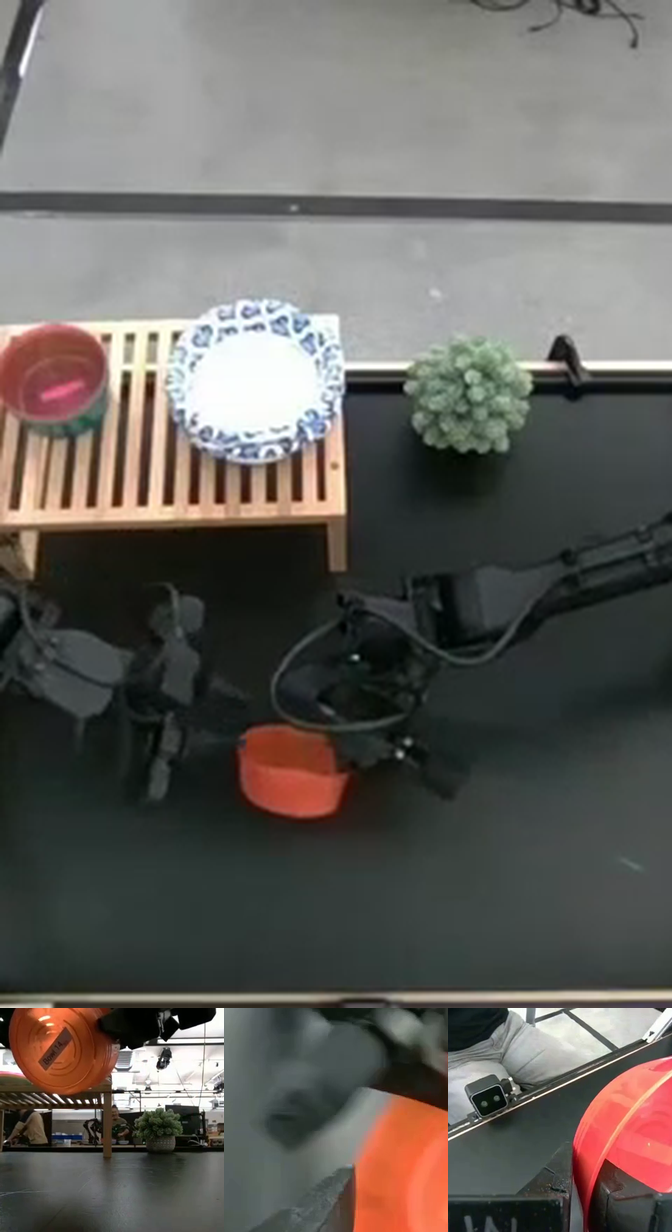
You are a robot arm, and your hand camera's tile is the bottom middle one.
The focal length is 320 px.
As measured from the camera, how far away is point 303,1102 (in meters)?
0.132

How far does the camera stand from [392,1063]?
0.183 m

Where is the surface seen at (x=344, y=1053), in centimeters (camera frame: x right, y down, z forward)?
(0.4, -2.7, 13.2)

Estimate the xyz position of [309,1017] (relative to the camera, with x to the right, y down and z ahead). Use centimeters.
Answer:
(-4.1, -16.7, 53.2)

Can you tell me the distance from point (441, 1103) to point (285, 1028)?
0.371 m

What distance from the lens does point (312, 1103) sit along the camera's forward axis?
0.427 feet

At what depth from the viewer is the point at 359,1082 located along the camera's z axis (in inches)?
5.14

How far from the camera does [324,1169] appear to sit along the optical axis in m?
0.334

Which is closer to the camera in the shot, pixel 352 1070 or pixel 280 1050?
pixel 352 1070

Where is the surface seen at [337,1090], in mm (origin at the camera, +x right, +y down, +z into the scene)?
(1, -12, 128)

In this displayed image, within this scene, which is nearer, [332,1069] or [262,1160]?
[332,1069]

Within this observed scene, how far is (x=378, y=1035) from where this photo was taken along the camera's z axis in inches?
6.19

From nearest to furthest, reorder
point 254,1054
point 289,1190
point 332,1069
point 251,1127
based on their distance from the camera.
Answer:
1. point 332,1069
2. point 289,1190
3. point 251,1127
4. point 254,1054

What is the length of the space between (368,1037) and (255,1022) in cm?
42.1

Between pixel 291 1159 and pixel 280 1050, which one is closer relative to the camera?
pixel 291 1159

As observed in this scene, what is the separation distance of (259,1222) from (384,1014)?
8.61 inches

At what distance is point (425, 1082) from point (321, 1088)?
8.4cm

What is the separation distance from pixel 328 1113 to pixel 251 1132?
0.253 meters

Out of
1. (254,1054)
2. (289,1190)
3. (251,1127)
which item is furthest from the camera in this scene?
(254,1054)

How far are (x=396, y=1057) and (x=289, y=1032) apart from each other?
367 millimetres

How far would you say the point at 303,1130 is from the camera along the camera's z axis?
0.476ft

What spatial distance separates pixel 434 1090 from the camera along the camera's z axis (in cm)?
18.7

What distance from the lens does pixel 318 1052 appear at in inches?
5.13
